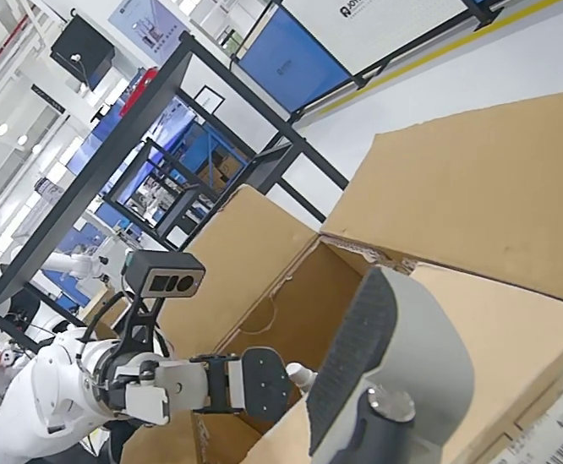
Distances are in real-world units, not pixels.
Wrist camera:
Going straight from the spot at (496, 132) to the spot at (158, 51) covers 361.0 centimeters.
The z-distance from the camera to the spot at (136, 120) is 91.6 centimeters.
The estimated depth of the spot at (496, 132) from the camera is 31.7 centimeters.
In terms of distance to the camera, between the spot at (158, 51) and the spot at (24, 114) the larger belongs to the spot at (24, 114).
Between the spot at (136, 120) and the spot at (415, 171), the distance is 72.7 centimeters.
